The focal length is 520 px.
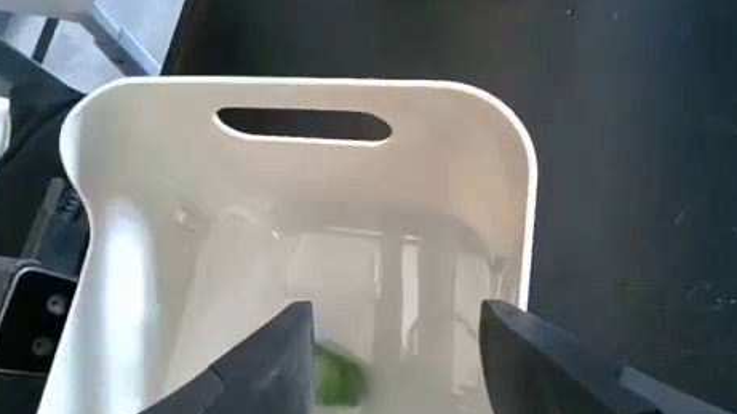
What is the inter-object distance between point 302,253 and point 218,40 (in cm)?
14.2

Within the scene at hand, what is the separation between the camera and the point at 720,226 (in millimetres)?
173

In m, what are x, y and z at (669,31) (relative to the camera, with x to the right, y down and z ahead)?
(0.114, -0.067, 0.203)

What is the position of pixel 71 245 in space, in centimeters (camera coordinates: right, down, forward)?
(-13.5, 1.7, 23.0)

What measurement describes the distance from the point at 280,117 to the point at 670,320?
7.05 inches

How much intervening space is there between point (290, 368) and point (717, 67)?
7.60 inches

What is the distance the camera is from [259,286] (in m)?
0.204

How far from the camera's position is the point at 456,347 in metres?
0.179

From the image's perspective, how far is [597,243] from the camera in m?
0.184

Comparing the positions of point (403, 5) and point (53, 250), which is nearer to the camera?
point (53, 250)

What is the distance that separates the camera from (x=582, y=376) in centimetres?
7.0

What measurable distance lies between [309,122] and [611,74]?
12.7cm

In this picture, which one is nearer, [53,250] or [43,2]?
[53,250]

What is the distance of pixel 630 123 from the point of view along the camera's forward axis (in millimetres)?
195

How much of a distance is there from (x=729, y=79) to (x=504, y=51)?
81mm

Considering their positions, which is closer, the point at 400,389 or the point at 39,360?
the point at 400,389

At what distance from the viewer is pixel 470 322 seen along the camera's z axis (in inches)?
7.10

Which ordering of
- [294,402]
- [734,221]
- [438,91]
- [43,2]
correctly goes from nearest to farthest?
[294,402] → [438,91] → [734,221] → [43,2]

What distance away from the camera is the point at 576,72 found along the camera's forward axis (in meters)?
0.209

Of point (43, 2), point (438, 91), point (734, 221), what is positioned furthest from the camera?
point (43, 2)

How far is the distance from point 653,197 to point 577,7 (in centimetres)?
8.7

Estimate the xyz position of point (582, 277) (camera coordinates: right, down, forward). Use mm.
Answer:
(74, 25, 181)

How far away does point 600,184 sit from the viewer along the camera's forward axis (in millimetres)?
191
